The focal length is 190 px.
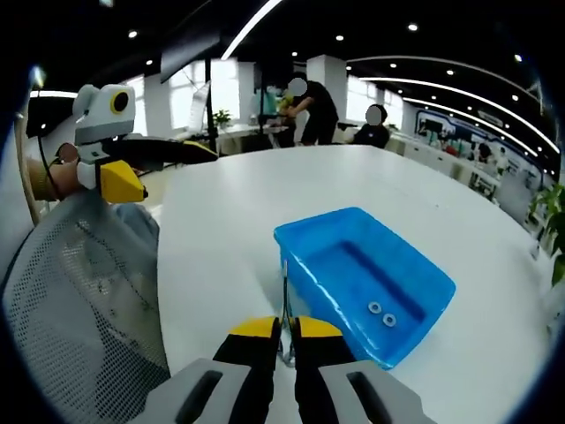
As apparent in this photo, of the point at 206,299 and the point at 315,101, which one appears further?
the point at 315,101

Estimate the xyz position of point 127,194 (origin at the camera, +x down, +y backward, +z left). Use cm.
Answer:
(-2.1, -8.9, 10.3)

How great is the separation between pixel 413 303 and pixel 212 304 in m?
0.22

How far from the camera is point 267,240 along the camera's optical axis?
26.4 cm

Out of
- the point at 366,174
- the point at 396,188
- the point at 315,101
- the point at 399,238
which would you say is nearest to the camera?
the point at 399,238

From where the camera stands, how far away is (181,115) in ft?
9.77

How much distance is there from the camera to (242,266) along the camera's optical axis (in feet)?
0.73

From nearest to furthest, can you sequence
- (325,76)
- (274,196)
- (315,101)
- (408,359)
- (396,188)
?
(408,359), (274,196), (396,188), (315,101), (325,76)

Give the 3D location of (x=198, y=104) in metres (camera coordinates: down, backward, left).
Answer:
(-0.593, -0.694, 0.421)

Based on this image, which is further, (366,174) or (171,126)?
(171,126)

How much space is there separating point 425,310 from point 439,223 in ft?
0.87

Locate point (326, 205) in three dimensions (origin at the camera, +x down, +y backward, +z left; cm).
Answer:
(-4.1, -35.4, -8.0)

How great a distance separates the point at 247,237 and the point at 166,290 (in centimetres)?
13.9

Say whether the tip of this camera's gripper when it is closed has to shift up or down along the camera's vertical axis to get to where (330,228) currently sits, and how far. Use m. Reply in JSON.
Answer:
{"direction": "up", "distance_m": 0.059}

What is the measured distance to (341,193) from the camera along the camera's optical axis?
1.306 feet

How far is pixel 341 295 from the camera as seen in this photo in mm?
182

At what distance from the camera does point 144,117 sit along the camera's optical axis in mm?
2572

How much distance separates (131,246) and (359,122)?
566.2 centimetres

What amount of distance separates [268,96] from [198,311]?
6.515 feet

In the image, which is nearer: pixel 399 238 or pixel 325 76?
pixel 399 238

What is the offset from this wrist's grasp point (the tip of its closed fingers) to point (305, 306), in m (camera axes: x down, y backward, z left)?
(0.018, -0.047, -0.017)

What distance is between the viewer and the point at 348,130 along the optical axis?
110.51 inches

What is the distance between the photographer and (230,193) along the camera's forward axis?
39.9 cm

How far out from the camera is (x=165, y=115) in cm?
280.9

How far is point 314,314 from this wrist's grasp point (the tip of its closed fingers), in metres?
0.05

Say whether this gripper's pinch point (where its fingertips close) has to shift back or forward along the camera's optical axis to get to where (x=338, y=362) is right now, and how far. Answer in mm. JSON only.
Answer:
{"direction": "back", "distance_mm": 71}

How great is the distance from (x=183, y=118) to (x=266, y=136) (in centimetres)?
241.2
